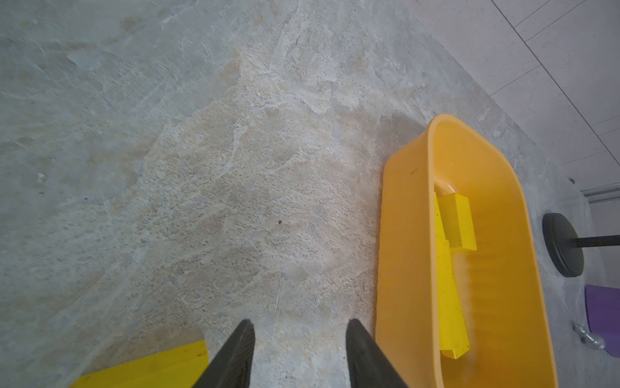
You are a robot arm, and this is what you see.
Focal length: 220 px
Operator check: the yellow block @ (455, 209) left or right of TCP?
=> right
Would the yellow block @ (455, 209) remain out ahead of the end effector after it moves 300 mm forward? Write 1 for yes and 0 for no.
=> 0
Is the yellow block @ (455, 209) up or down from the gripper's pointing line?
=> down
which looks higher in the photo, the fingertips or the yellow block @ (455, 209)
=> the yellow block @ (455, 209)
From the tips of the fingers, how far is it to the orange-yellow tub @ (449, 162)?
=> 255 mm
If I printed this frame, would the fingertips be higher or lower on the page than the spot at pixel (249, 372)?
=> higher
